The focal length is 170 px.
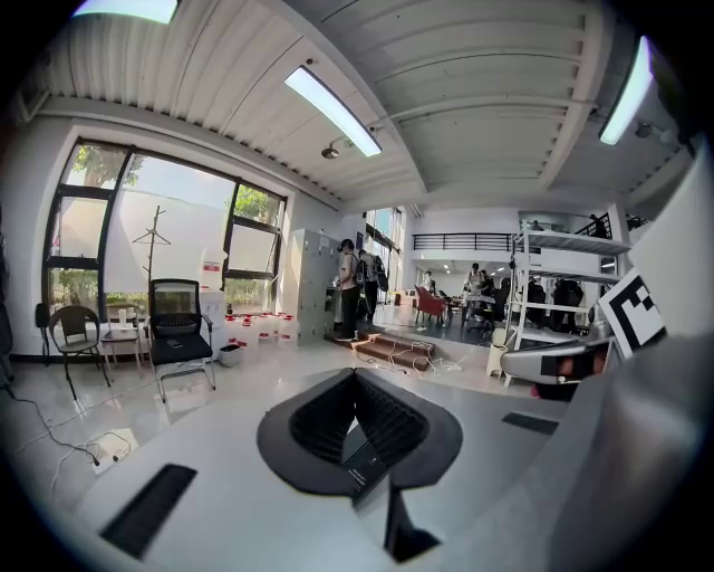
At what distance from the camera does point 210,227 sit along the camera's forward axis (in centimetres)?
187.6

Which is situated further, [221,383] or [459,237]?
[459,237]

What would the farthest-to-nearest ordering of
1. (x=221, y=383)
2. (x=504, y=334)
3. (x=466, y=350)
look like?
1. (x=466, y=350)
2. (x=504, y=334)
3. (x=221, y=383)

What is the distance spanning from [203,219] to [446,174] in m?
3.614

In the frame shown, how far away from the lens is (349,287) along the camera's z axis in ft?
8.595

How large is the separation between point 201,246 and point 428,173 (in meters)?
3.480

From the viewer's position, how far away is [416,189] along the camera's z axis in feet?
8.145

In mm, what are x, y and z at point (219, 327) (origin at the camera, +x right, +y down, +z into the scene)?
(-1490, 434, 1599)

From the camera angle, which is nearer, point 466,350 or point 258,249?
point 466,350

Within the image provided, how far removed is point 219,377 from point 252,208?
2.457 metres

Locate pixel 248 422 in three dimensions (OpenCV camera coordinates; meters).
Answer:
(-0.737, 0.961, 0.908)

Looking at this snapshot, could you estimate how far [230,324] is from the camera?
1732 mm

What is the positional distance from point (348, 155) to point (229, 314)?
284.5 cm

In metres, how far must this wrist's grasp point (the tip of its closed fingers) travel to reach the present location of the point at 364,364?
2.194

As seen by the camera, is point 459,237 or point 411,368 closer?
point 411,368

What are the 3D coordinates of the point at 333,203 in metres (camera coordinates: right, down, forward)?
(-0.372, -1.811, 3.303)

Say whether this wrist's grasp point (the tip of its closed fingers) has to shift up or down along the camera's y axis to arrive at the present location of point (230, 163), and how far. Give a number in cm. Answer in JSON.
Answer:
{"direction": "up", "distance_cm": 178.9}

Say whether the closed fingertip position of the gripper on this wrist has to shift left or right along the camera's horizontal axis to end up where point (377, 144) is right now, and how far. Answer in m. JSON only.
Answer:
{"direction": "right", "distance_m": 0.270}

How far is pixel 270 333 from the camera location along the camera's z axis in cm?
225.2

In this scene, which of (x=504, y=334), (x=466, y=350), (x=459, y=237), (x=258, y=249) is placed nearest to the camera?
(x=504, y=334)

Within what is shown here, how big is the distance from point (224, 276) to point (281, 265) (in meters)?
0.925

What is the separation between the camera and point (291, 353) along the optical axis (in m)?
2.164

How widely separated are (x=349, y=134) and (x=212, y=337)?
101.03 inches

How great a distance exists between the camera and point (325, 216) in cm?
329.6

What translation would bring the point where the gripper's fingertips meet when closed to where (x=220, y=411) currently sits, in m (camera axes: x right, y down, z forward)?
(-0.995, 0.872, 0.799)

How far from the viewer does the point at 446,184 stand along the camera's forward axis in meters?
2.246

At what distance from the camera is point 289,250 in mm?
2577
